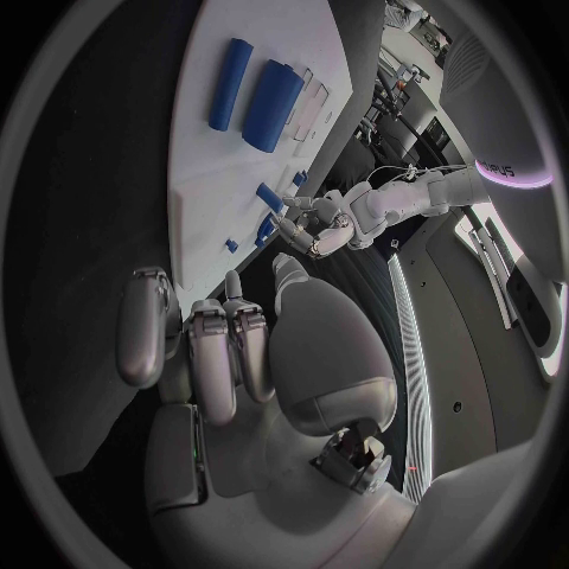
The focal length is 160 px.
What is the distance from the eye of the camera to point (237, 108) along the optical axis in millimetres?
94

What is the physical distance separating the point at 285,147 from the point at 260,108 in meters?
0.124

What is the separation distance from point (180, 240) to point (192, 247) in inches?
0.77

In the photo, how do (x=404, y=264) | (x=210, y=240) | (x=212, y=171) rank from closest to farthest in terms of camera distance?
1. (x=212, y=171)
2. (x=210, y=240)
3. (x=404, y=264)

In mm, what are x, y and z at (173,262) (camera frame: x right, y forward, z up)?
(-112, 143, 18)

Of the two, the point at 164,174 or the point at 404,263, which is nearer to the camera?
the point at 164,174

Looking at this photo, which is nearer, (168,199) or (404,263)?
(168,199)

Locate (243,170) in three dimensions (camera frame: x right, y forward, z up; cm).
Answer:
(-4.0, 15.2, 9.8)

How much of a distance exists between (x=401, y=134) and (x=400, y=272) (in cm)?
265.1

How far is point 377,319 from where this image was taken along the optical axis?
1619 mm

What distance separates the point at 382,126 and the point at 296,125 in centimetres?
177.1

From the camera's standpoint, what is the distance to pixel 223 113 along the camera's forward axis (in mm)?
75

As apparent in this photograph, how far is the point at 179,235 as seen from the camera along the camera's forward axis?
0.117m

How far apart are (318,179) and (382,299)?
6.420 feet

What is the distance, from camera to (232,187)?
14.4 centimetres

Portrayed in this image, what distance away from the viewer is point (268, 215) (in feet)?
1.082

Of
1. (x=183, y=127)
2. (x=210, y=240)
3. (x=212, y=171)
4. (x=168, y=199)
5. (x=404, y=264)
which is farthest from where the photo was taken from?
(x=404, y=264)

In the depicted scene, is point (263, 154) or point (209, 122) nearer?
point (209, 122)

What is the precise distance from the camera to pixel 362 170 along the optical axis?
4.069ft

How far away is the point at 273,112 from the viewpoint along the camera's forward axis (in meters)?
0.094

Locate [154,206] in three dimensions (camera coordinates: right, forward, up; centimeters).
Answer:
(-9.7, 9.4, 4.8)

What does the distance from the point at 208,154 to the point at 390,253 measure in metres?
4.548

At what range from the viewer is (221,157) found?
0.388 feet
